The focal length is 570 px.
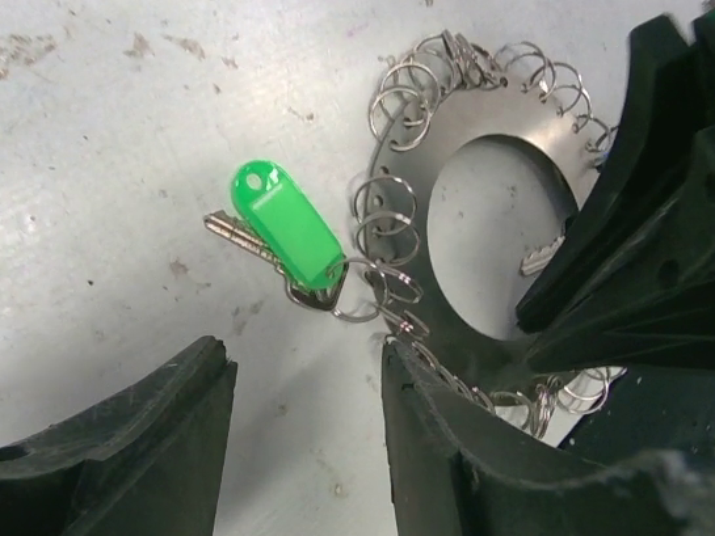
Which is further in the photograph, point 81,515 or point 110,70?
point 110,70

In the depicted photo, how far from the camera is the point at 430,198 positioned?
8.93 inches

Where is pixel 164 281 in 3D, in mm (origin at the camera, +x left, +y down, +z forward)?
(58, 4, 168)

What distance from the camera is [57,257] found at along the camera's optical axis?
0.15 m

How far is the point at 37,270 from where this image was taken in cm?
14.9

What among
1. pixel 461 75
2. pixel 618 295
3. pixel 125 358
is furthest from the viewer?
pixel 461 75

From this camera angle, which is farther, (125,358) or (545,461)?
(125,358)

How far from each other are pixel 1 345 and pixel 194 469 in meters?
0.07

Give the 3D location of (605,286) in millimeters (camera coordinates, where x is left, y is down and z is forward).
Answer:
(-80, 6, 189)

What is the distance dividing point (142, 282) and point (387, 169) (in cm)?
10.0

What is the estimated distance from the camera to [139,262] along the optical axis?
0.539 feet

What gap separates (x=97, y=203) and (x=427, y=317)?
12.3cm

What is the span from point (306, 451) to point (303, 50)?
0.14m

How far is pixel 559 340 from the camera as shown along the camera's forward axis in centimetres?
20.4

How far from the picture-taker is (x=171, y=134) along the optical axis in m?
0.17

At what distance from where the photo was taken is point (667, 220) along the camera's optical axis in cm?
16.3

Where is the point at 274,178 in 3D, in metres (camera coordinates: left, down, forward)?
(0.028, -0.029, 0.188)

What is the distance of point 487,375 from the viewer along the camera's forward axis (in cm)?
22.9

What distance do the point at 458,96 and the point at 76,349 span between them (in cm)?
17.5

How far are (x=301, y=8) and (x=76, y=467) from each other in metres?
0.18

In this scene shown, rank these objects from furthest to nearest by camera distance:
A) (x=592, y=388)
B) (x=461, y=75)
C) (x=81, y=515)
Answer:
(x=592, y=388)
(x=461, y=75)
(x=81, y=515)

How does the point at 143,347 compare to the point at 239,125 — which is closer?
the point at 143,347

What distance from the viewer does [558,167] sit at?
26.7 cm
